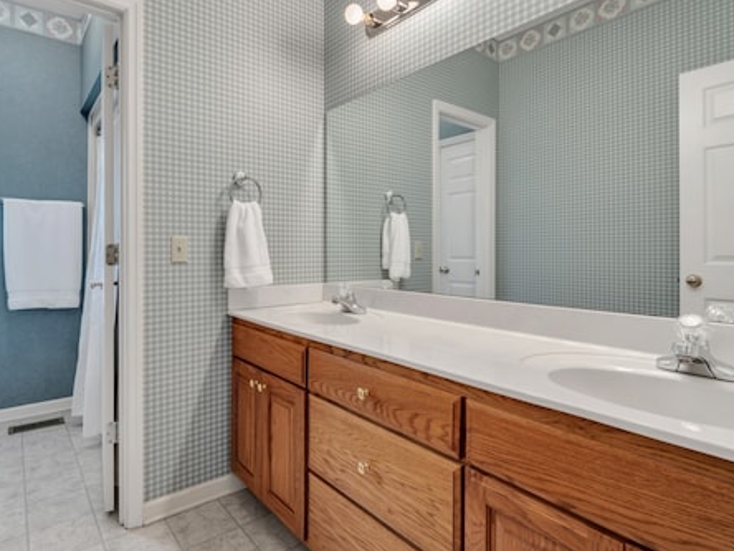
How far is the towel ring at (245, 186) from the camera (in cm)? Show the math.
Edges: (228, 187), (262, 187)
Real span: about 14.9 cm
Span in pixels = 262 - 228 = 34 px
Focal length: about 430 px
Depth = focal length * real span / span in pixels = 430 * 14.9 / 34 = 188.4 cm
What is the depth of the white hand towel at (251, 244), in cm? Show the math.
Edges: (243, 201), (246, 288)
Real span: about 36.1 cm
Span in pixels = sqrt((246 - 243)^2 + (288 - 201)^2) = 87 px
Depth = focal length * real span / span in pixels = 430 * 36.1 / 87 = 178.4 cm
